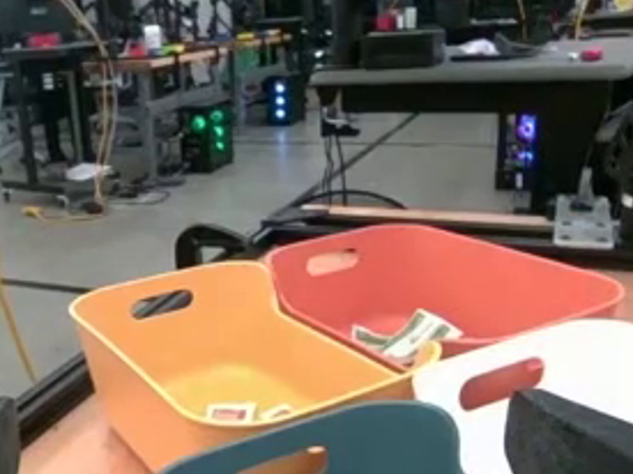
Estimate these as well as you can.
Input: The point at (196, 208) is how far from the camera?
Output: 130.6 in.
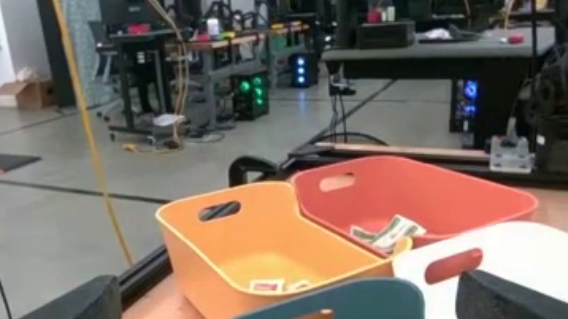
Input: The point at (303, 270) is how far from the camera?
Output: 19.6 in.
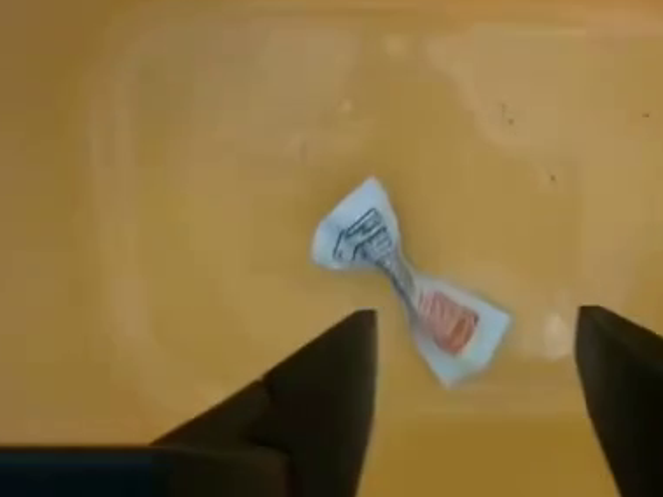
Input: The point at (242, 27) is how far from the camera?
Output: 6.1 in.
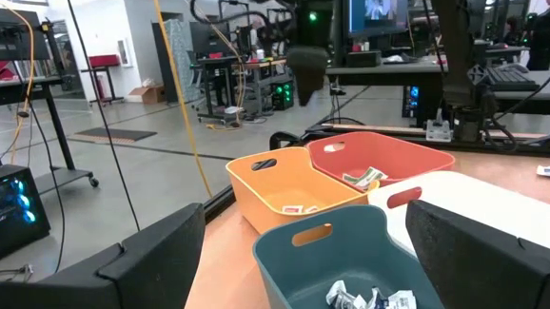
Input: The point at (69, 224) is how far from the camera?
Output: 72.1 in.
